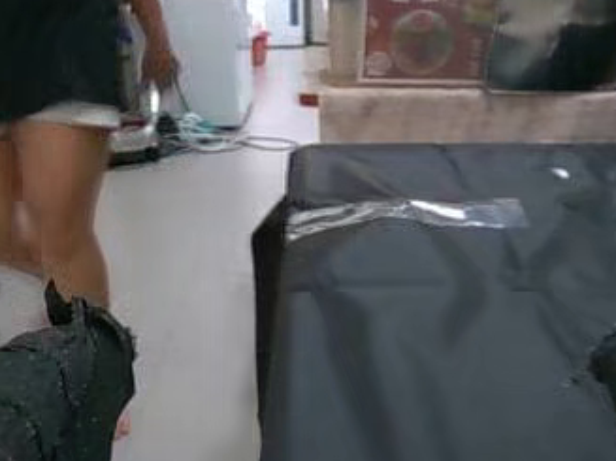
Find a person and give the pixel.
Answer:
(10, 36)

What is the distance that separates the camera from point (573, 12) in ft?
3.462

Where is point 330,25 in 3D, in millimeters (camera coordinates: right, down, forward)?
(34, -291, 1112)

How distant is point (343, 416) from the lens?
316 mm

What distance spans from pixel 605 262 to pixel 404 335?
0.163 m

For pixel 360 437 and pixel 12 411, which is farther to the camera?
pixel 360 437

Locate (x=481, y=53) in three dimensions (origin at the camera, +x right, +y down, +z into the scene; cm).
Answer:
(24.0, -24.3, 107.1)

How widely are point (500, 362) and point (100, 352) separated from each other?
0.289 meters

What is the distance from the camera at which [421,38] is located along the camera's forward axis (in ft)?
3.518

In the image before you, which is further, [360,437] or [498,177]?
[498,177]

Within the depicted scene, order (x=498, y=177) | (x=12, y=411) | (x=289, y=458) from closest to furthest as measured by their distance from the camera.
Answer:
(x=12, y=411) → (x=289, y=458) → (x=498, y=177)

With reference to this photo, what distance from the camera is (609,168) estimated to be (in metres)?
0.675

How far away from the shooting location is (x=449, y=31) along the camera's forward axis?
3.497 ft

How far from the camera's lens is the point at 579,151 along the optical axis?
737 millimetres

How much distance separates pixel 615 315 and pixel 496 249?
0.104 meters

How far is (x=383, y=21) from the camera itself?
1069mm

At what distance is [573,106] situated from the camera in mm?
1065

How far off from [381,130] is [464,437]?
81.2cm

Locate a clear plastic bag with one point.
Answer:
(407, 211)
